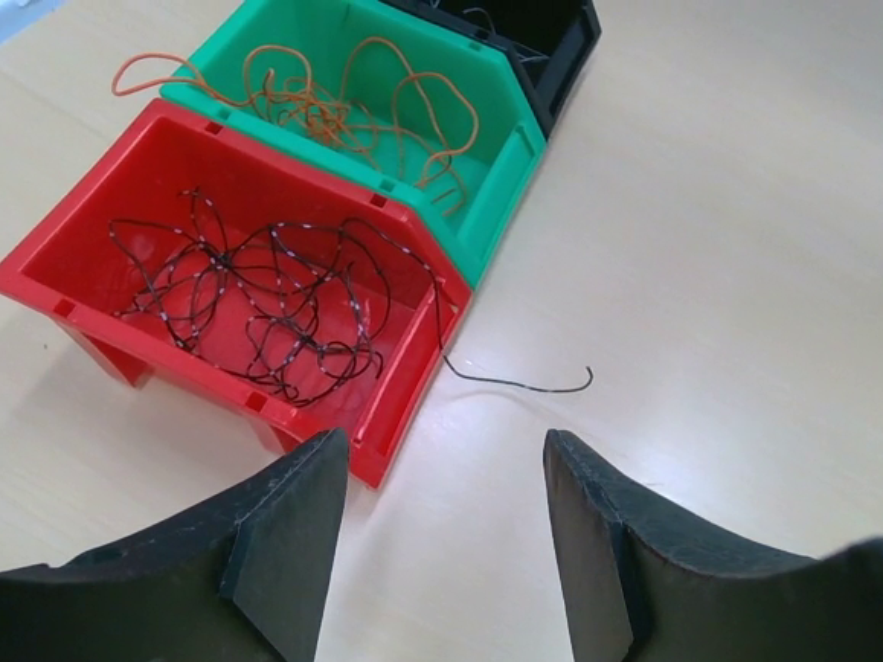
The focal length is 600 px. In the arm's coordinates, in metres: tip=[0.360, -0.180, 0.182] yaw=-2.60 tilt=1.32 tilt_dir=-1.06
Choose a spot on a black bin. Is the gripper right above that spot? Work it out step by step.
Black bin: pixel (546, 37)
Where the gripper would land: (418, 544)
Gap right in the image ≈ 0.082 m
Gap up in the image ≈ 0.350 m
Image right, in the arm's axes = (cos(yaw), sin(yaw)) = (cos(-2.60), sin(-2.60)) = (-0.857, -0.516)
Image up, in the arm's axes = (-sin(yaw), cos(yaw)) = (0.516, -0.857)
Move = gap right × image right + gap up × image up = 0.082 × (-0.857, -0.516) + 0.350 × (0.516, -0.857) = (0.110, -0.342) m
Goal = tip + move = (0.360, -0.180) + (0.110, -0.342) = (0.470, -0.522) m
Distance to move = √(0.110² + (-0.342)²) = 0.359 m
Lined up (within 0.02 m)? 0.359 ≥ 0.02, so no
